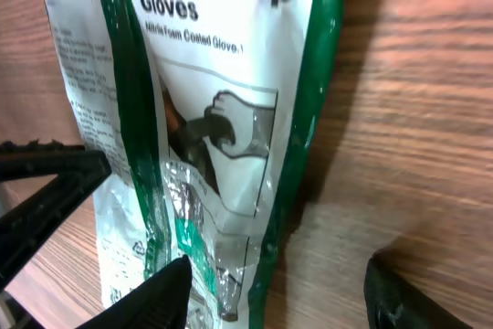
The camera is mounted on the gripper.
| the packet at [196, 76] horizontal offset from tool tip | Left: 1 inch |
| up-down alignment to the packet at [196, 76], tool frame | Up: 2 inches |
| depth reading for the packet at [196, 76] | 3 inches |
